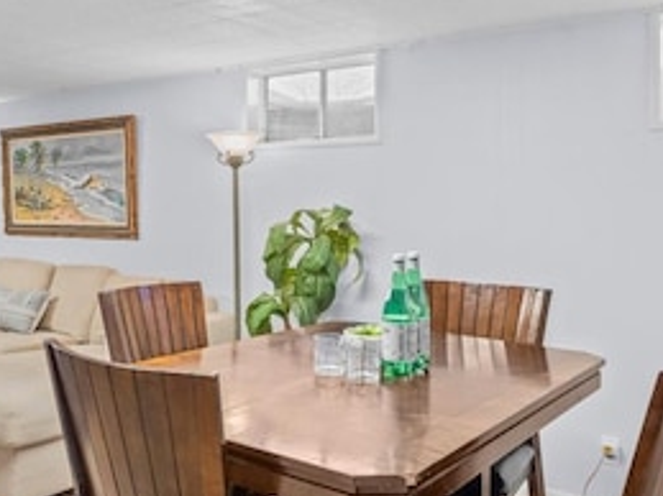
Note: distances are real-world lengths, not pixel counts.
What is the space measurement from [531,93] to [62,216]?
3.50 m

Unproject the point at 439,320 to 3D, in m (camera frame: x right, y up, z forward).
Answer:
(0.38, -0.26, 2.99)

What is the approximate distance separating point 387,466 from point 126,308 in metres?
1.34

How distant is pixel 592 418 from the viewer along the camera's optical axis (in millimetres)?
3703

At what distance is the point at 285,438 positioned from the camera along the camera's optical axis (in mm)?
1543

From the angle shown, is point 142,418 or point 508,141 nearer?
point 142,418

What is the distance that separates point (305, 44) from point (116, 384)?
297cm

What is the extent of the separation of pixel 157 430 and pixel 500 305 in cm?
177

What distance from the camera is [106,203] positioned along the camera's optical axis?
17.5 feet

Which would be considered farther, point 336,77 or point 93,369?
point 336,77

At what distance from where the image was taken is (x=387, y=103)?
414cm

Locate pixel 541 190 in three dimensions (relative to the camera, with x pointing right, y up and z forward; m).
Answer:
(0.94, 0.27, 3.76)

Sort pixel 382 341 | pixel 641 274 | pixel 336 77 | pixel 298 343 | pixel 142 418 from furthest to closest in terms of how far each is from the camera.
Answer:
1. pixel 336 77
2. pixel 641 274
3. pixel 298 343
4. pixel 382 341
5. pixel 142 418

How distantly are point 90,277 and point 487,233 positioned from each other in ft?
8.49

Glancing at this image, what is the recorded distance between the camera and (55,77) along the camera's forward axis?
191 inches

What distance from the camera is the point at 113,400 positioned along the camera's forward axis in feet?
4.59

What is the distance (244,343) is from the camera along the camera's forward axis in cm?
257

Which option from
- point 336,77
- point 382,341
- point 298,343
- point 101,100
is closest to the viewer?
point 382,341

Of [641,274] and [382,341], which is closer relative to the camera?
[382,341]

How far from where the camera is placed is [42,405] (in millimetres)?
3341

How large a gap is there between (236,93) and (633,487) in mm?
3632

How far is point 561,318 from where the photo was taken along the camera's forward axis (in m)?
3.72

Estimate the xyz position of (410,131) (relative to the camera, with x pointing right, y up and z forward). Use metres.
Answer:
(0.39, 0.61, 4.08)
